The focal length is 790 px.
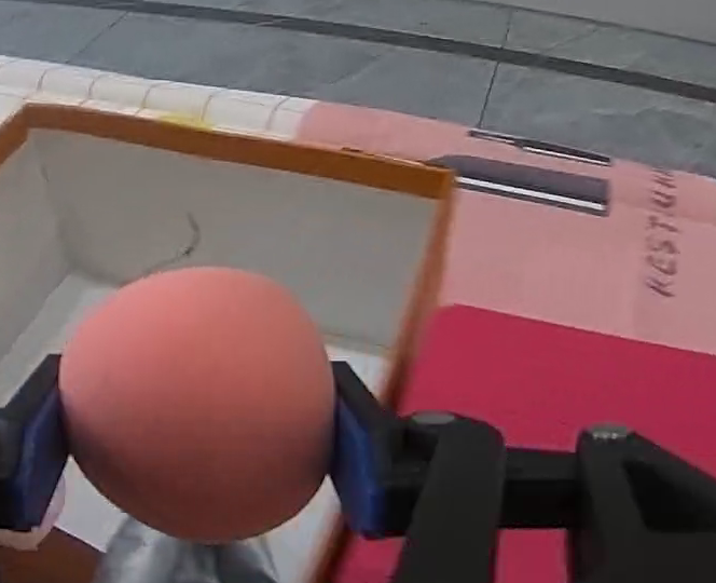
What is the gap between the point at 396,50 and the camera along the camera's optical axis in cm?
144.7

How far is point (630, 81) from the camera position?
1391 mm

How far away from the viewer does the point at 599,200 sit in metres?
0.480

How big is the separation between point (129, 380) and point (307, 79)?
1321mm

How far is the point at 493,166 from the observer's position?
19.80 inches

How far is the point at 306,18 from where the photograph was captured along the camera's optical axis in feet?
5.042

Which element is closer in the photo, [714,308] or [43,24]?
[714,308]

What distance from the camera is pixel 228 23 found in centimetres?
153.3

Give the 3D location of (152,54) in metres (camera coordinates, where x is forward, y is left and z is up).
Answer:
(1.438, 0.381, 0.444)

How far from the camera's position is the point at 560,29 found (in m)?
1.521

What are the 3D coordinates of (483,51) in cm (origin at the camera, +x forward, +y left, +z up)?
(145.3, -24.4, 43.7)

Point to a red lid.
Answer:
[580,410]

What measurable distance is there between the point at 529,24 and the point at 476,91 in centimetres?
30.0

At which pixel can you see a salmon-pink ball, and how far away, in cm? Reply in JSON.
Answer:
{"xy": [197, 400], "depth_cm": 10.8}

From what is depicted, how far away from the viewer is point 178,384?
4.27 inches

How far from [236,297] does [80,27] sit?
160.5 cm

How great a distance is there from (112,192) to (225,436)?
293 millimetres

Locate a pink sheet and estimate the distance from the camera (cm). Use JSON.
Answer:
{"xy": [591, 238], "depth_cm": 45.9}

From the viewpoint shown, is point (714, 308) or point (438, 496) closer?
point (438, 496)

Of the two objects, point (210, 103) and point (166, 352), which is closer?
point (166, 352)
